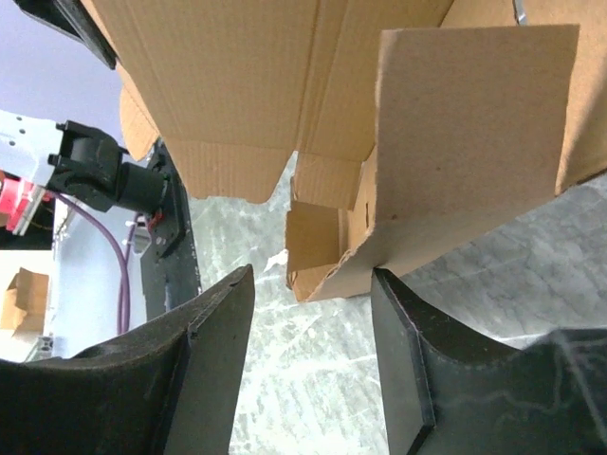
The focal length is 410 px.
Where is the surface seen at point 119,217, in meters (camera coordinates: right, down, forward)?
(-0.308, -0.017, 0.709)

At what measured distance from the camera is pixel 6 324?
2.462 metres

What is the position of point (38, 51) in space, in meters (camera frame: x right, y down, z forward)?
(-0.426, -0.284, 0.683)

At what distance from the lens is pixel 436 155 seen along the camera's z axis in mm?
88

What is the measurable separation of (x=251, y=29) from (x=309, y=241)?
0.545 ft

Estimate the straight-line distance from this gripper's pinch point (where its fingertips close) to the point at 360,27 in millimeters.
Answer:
107

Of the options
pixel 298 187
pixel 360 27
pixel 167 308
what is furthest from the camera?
pixel 167 308

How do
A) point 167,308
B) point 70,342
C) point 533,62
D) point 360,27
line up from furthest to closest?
point 70,342 → point 167,308 → point 360,27 → point 533,62

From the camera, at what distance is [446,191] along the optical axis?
0.305 feet

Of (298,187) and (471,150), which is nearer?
(471,150)

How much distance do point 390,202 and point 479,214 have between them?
0.024 metres

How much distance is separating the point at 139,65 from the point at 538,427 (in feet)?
0.647

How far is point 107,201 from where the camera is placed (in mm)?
533

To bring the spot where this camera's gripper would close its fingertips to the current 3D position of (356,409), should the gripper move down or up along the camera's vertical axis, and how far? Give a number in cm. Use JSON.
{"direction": "down", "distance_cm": 10.6}

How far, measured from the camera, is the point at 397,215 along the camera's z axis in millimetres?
96

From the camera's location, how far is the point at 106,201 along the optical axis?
0.532 m

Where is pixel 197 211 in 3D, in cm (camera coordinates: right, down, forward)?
(-13.2, -2.0, 52.7)

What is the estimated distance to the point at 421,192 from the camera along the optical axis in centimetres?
9.3

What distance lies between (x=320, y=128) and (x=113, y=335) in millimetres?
528

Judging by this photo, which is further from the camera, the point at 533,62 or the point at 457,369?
the point at 533,62

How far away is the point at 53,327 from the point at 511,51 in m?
0.991

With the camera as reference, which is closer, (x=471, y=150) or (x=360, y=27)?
(x=471, y=150)

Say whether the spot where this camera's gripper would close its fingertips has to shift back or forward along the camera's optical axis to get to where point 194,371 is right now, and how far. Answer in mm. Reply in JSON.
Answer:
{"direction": "back", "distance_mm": 65}

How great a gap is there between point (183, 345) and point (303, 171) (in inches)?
8.52

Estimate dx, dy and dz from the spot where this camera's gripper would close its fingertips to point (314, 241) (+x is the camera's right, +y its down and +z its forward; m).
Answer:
(0.005, -0.008, 0.153)

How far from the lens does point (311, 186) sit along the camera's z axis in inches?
11.64

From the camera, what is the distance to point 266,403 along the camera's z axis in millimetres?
345
